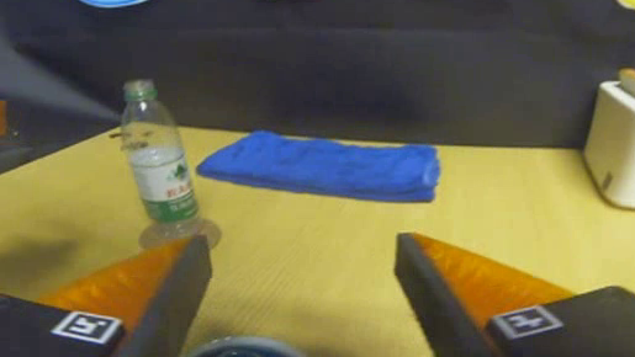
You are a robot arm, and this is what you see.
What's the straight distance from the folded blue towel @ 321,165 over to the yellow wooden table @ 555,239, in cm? About 33.8 cm
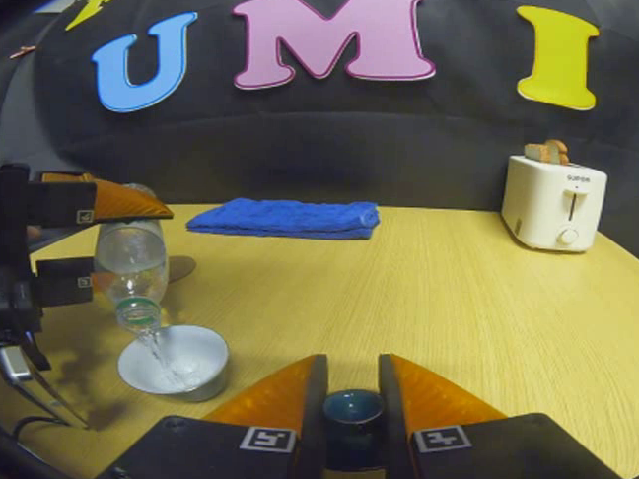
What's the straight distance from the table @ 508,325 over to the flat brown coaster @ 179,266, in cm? About 45.7 cm
